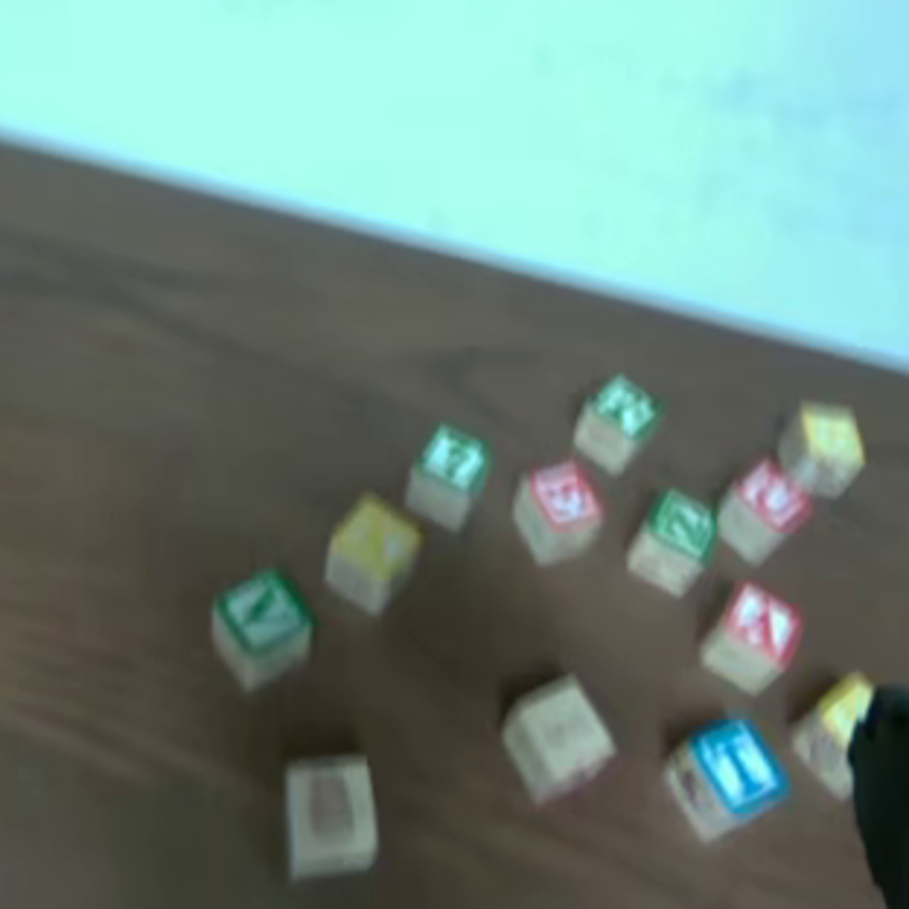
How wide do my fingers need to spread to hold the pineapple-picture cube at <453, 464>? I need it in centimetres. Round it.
Approximately 3 cm
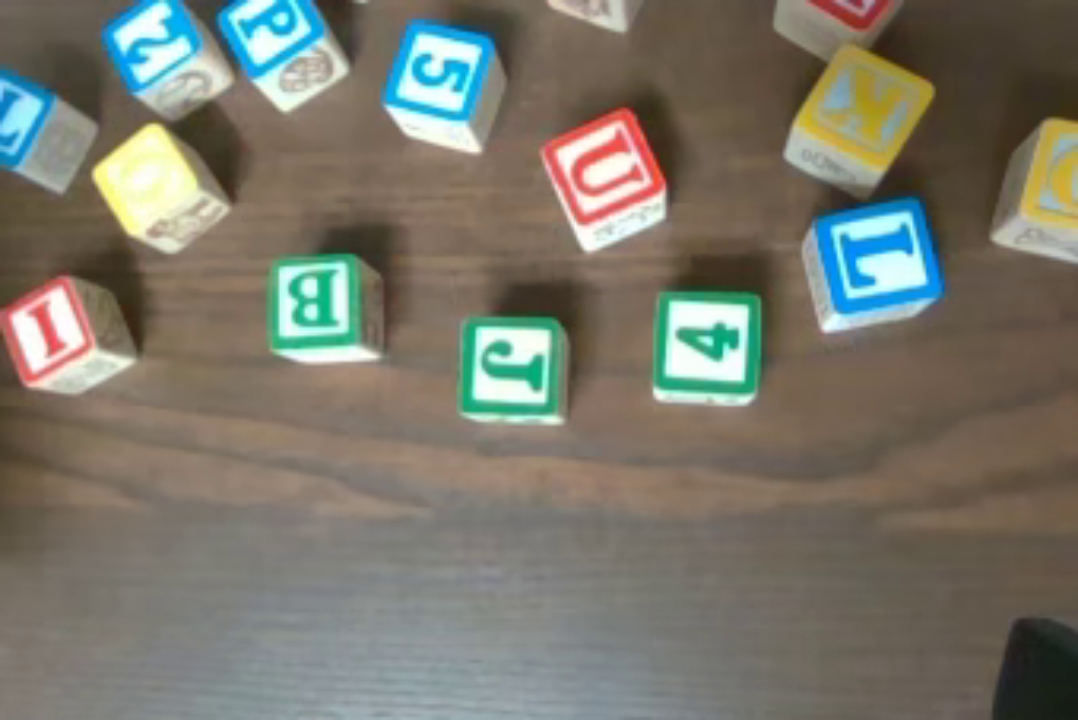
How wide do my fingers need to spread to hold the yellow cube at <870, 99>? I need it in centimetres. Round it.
Approximately 3 cm
